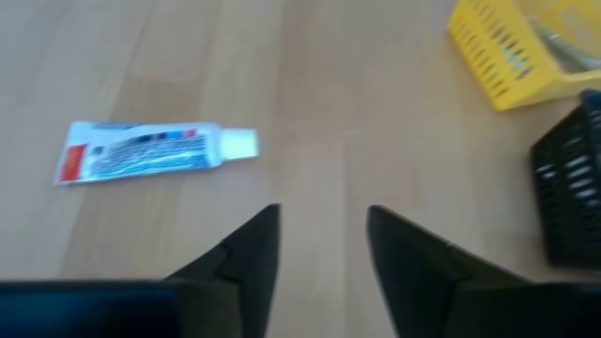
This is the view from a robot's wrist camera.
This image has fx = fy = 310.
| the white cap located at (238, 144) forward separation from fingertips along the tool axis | 0.068 meters |
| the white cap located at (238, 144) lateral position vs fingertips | left by 0.044 meters |
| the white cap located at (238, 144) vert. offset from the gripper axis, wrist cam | up by 0.008 meters |
